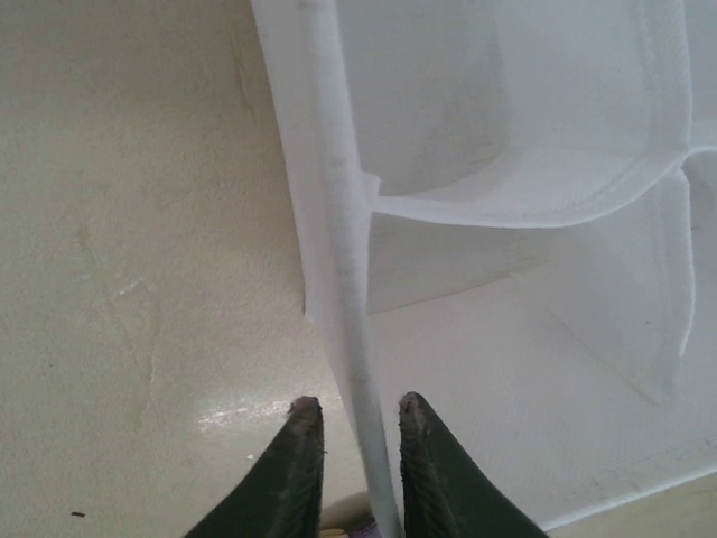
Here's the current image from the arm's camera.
depth of the point at [481, 48]
Answer in a sentence.
By my estimate, the point at [481, 48] is 16.3 cm from the camera.
depth of the point at [598, 148]
Answer in a sentence.
By my estimate, the point at [598, 148] is 18.6 cm from the camera.
depth of the point at [278, 164]
Answer in a sentence.
By my estimate, the point at [278, 164] is 15.9 cm from the camera.
depth of the point at [40, 242]
Answer in a sentence.
By my estimate, the point at [40, 242] is 14.5 cm from the camera.
depth of the point at [333, 411]
Answer in a sentence.
By my estimate, the point at [333, 411] is 19.6 cm from the camera.
